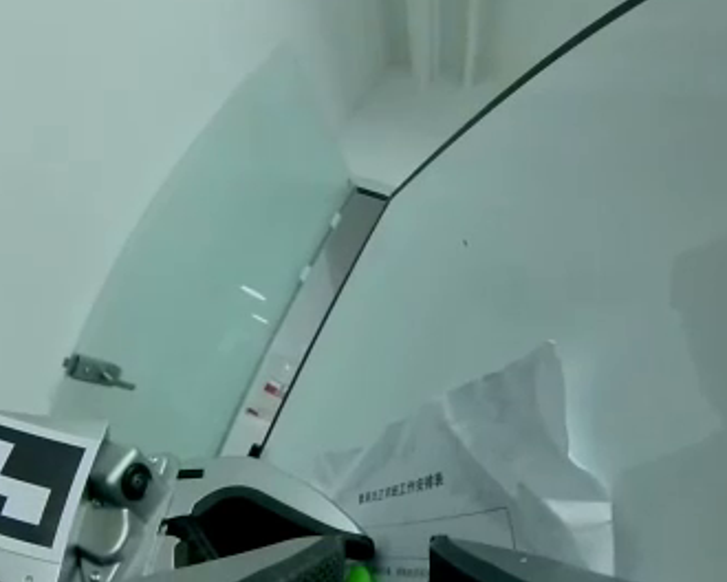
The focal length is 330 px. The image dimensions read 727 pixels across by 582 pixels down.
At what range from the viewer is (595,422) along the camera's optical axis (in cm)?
8.2

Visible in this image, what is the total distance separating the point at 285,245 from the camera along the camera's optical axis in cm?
159.9

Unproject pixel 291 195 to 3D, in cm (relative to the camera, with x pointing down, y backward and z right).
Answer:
(-44.8, -156.1, -32.9)

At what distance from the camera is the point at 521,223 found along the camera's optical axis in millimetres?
192

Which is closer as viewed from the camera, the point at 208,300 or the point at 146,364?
the point at 146,364

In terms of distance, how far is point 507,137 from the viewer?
0.294 meters

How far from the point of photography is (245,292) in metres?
1.442

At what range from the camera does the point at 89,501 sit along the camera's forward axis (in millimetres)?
107

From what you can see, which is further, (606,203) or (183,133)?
(183,133)

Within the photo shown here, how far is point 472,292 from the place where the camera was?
19.9cm

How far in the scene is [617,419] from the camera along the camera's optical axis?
77 mm

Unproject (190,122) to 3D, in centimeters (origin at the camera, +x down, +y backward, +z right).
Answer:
(-61.5, -111.2, -60.6)

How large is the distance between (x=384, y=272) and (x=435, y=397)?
10.32 inches

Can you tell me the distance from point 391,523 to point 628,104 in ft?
0.868

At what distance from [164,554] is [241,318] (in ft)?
4.625

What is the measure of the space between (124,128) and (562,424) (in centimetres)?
129.3

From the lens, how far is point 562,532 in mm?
66

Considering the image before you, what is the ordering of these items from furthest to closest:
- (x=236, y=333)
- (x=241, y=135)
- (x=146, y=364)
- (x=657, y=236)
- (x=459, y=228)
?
(x=236, y=333), (x=241, y=135), (x=146, y=364), (x=459, y=228), (x=657, y=236)

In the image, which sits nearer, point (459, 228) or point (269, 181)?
point (459, 228)

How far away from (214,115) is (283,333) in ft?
3.395

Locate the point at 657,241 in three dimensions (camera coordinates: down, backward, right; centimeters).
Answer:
(-2.4, -9.8, 10.5)

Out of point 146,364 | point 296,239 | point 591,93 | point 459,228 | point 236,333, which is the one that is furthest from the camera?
point 296,239

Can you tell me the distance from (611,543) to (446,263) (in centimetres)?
22.1
